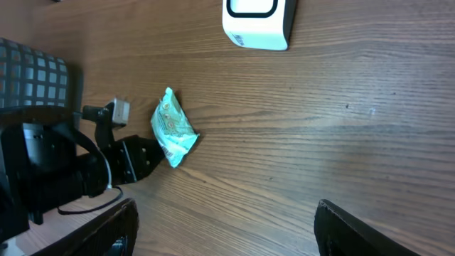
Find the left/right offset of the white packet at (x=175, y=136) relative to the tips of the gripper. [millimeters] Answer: For the white packet at (x=175, y=136): 90 millimeters left.
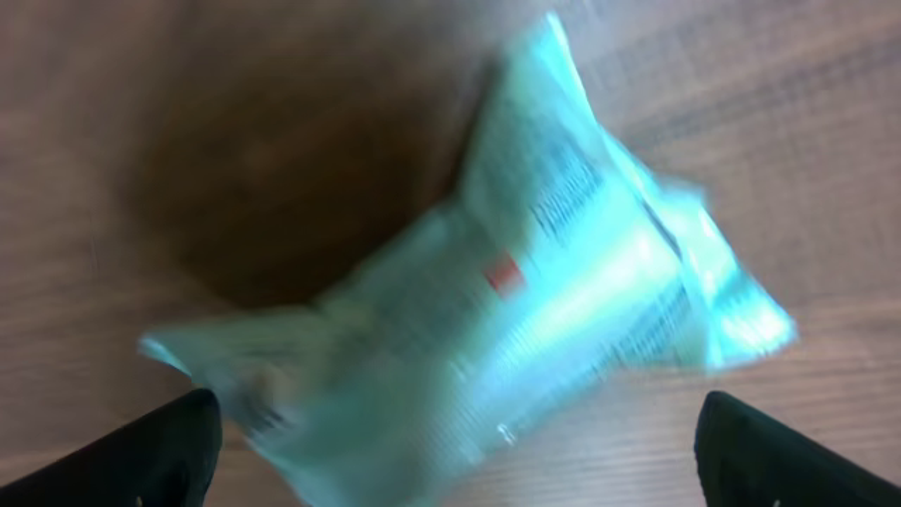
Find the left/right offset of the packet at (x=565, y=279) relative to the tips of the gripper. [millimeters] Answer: For the packet at (x=565, y=279): 24 millimeters right.
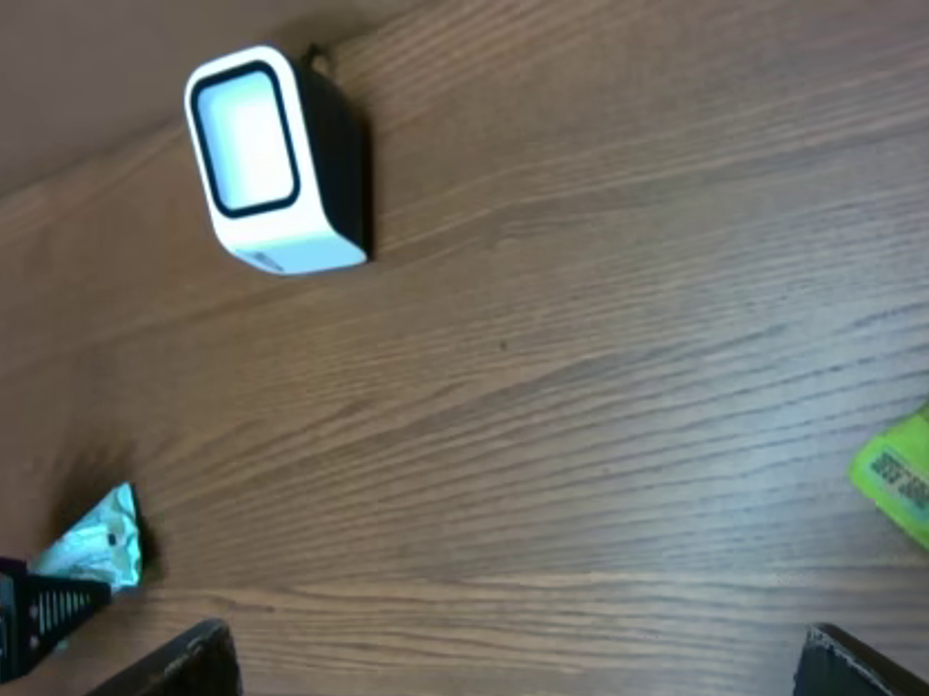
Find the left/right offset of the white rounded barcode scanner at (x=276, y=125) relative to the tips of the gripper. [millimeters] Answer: For the white rounded barcode scanner at (x=276, y=125): 143 millimeters left.
